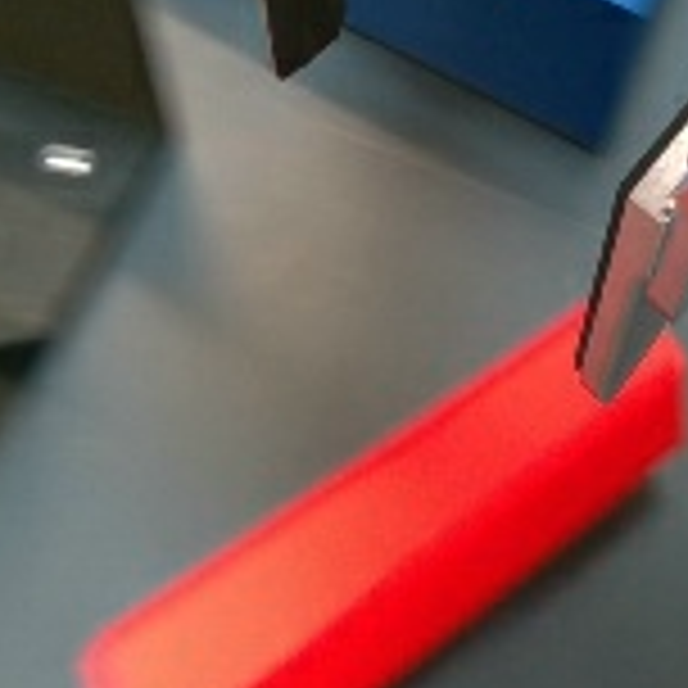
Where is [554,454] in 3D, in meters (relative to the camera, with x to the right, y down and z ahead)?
(0.051, 0.020, 0.169)

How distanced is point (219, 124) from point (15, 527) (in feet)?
0.415

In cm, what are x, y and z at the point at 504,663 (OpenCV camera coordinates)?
(4.3, 6.3, 18.5)

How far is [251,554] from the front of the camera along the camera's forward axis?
16.3 centimetres

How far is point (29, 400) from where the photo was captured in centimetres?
22.5

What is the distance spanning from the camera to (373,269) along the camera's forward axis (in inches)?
9.41

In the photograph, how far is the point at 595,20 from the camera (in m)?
0.223

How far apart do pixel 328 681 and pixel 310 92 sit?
0.570ft

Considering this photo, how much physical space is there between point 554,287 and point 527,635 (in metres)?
0.088

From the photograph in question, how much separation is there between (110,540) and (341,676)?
0.264 ft

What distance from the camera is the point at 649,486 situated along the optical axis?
20.2cm

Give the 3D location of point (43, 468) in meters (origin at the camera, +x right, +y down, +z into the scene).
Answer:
(-0.088, 0.027, 0.216)

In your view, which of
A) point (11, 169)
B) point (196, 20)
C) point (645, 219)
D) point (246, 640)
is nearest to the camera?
point (645, 219)

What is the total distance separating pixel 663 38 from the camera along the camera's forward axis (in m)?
0.279

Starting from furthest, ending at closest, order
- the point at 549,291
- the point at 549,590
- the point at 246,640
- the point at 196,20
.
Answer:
the point at 196,20, the point at 549,291, the point at 549,590, the point at 246,640

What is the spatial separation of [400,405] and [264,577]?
7.1cm

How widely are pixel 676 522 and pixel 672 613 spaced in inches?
0.80

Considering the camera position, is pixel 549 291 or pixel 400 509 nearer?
pixel 400 509

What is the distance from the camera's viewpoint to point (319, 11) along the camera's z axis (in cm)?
16.6

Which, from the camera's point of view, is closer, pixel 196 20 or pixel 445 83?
pixel 445 83

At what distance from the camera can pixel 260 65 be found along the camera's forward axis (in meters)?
0.282

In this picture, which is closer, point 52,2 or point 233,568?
point 233,568

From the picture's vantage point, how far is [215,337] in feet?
0.759
